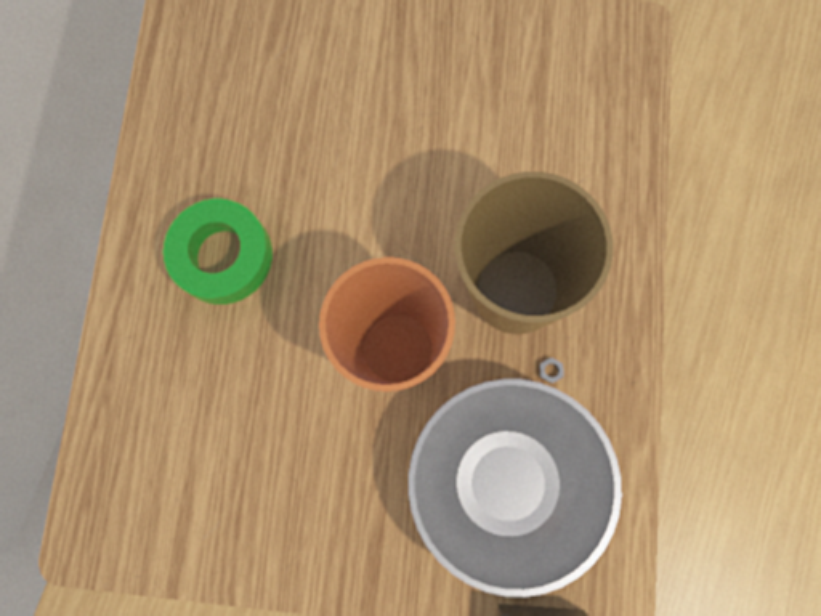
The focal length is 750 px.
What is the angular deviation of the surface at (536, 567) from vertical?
27 deg
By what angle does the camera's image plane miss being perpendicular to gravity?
13 deg
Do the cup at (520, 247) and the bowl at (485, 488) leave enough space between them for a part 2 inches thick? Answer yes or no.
no
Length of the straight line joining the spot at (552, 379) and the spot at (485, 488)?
3 inches
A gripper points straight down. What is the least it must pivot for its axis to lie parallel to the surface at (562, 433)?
37 deg
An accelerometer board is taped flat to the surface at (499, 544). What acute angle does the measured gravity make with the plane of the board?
48 deg
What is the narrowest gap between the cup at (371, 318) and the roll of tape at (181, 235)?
3 inches
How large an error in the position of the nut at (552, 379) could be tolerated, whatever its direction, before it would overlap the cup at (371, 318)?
2 inches
